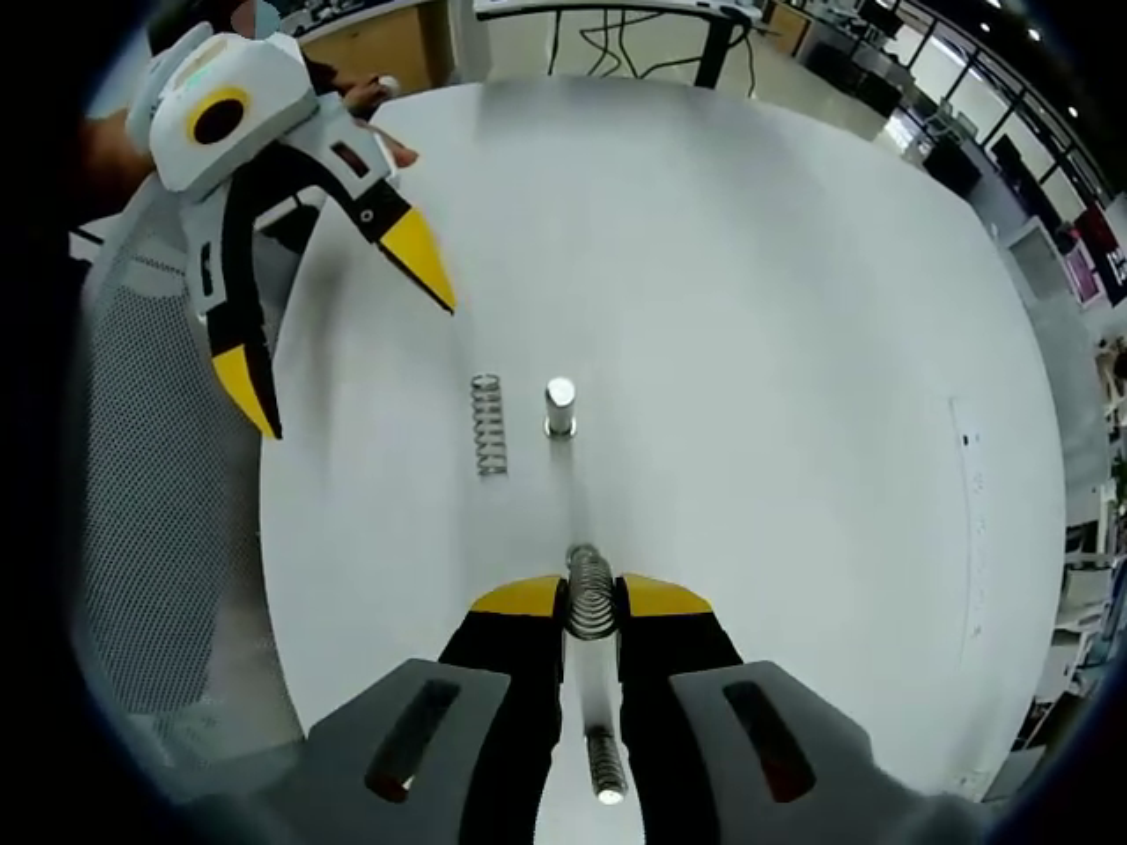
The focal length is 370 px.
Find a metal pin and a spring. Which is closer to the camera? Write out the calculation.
Metal pin: at (560, 388), depth ≈ 14.0 cm
Spring: at (490, 449), depth ≈ 18.9 cm
Compare the depths: 14.0 < 18.9
Closer to the camera: metal pin
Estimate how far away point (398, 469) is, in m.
0.18
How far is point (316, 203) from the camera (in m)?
0.24
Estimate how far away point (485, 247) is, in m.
0.23
